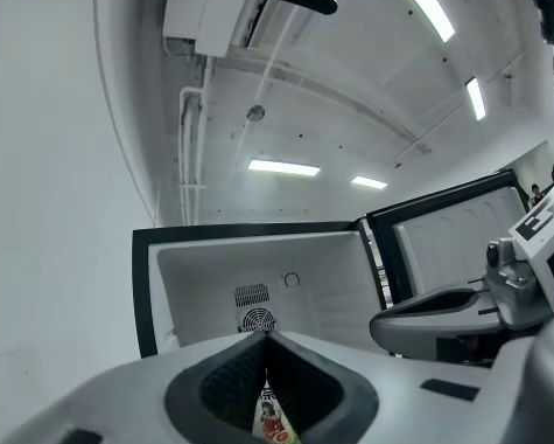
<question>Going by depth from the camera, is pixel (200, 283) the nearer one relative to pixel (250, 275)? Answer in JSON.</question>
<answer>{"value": true}</answer>
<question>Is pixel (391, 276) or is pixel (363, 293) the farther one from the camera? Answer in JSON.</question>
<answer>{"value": "pixel (363, 293)"}</answer>
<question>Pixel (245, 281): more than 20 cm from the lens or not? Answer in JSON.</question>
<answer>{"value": true}</answer>
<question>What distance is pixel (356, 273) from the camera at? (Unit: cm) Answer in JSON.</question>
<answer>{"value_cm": 37.0}</answer>
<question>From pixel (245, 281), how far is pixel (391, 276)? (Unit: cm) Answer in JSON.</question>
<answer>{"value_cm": 31.7}</answer>
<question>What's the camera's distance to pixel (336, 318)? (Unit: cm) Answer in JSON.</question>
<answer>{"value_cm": 38.1}</answer>
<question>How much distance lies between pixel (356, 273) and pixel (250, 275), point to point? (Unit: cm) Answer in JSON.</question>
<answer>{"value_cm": 24.7}</answer>
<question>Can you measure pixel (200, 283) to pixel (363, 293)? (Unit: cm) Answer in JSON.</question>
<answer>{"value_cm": 36.5}</answer>
